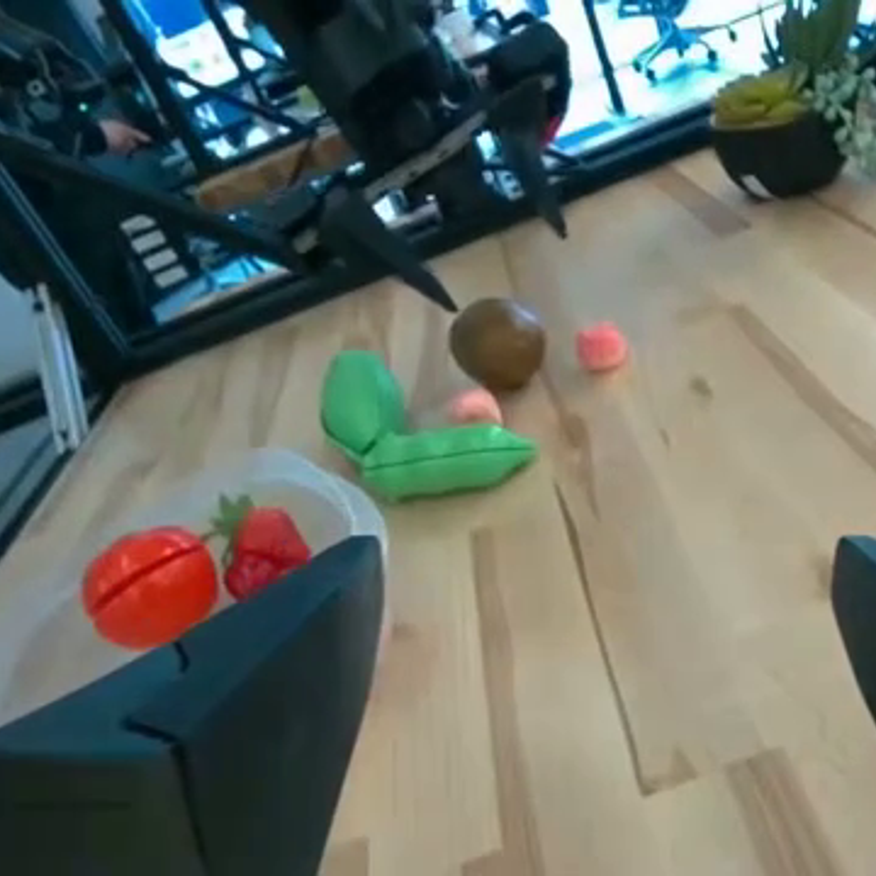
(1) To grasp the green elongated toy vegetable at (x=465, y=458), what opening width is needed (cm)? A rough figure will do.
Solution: 3 cm.
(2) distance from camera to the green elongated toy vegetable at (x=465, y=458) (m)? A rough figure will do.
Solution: 0.38 m.
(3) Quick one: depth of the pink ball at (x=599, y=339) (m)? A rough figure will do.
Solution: 0.43 m.
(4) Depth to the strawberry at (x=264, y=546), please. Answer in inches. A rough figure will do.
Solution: 14 in.
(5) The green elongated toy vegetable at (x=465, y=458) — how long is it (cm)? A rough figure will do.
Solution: 9 cm.
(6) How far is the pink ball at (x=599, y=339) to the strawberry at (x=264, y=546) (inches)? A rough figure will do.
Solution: 8 in.
